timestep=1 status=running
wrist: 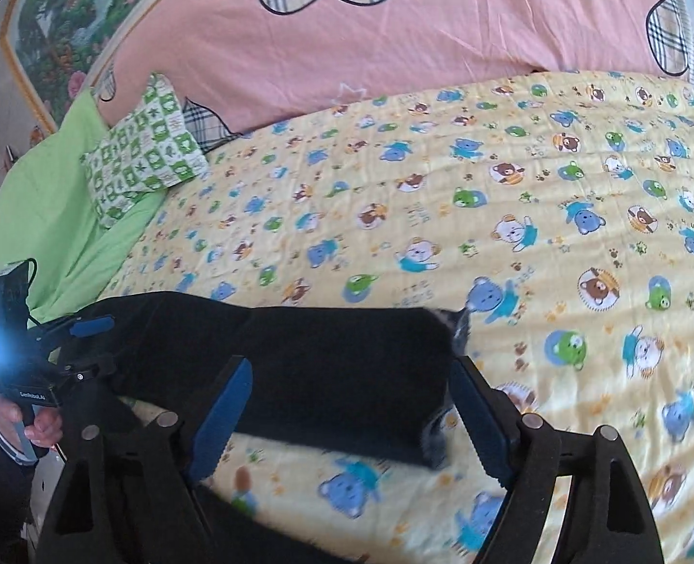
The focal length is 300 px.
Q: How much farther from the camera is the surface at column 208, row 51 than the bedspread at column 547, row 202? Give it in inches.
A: 6.2
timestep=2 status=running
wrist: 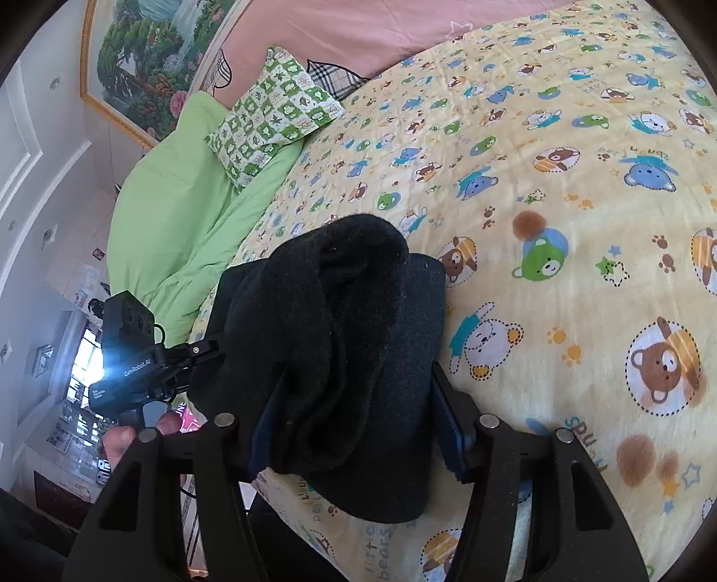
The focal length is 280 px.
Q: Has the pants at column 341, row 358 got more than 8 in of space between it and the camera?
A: no
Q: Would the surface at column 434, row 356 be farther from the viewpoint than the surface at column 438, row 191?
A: no
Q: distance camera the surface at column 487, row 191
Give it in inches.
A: 5.8
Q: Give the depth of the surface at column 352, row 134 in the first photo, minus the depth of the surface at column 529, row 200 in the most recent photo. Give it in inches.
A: 9.5
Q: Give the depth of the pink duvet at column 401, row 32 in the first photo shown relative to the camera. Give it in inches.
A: 12.2
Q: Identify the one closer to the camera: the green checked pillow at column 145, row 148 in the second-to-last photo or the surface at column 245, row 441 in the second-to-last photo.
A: surface at column 245, row 441 in the second-to-last photo
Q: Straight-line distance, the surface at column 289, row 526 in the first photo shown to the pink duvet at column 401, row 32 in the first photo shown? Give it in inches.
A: 21.5
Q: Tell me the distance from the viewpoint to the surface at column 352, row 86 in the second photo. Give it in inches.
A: 18.1
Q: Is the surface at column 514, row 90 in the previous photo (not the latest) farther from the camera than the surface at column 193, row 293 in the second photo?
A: no
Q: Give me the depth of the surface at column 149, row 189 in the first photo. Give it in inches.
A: 19.9
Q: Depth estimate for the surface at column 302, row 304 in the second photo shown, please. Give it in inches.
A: 4.1
